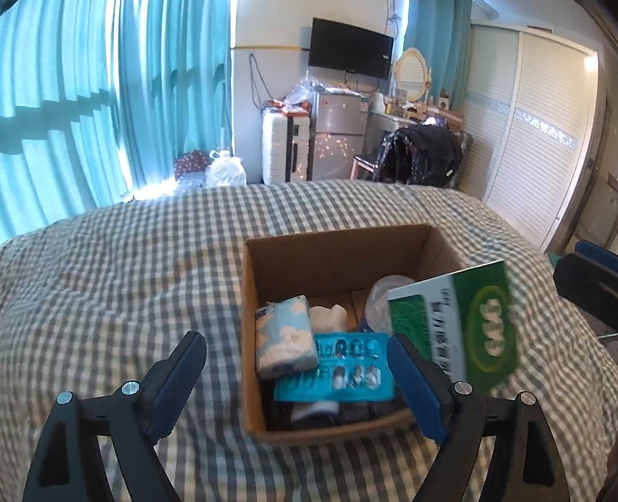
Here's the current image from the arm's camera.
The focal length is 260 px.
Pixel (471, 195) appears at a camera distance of 2.300 meters.
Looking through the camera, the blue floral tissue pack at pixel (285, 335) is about 0.211 meters away.
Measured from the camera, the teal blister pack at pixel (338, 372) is 0.194 meters away.
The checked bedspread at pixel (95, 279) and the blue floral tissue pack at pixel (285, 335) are 0.324 meters apart.
